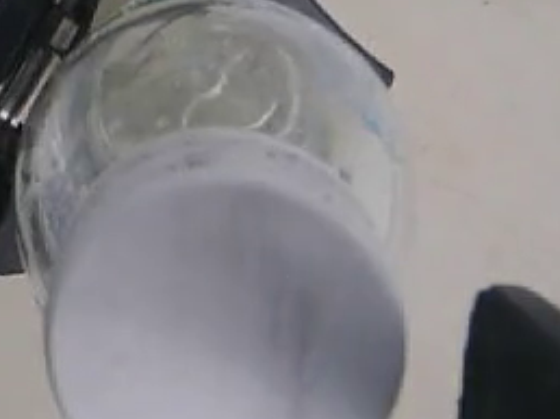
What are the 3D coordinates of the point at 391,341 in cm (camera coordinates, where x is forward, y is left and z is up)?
(10.0, -1.0, -1.1)

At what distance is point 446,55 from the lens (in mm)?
343

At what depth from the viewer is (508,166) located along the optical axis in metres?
0.346

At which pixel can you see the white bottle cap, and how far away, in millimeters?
(220,354), 100 millimeters

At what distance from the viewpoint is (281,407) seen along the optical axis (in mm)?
101

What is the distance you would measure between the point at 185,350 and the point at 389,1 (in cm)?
25.9

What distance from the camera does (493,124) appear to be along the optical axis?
0.345 m

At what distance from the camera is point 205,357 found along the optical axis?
0.100 meters

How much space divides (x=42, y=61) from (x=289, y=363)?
0.147 m

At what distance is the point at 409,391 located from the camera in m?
0.355

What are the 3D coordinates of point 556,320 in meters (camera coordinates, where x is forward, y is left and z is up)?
(0.116, -0.027, -0.011)

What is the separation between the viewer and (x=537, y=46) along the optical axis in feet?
1.119

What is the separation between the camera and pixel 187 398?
0.101 metres
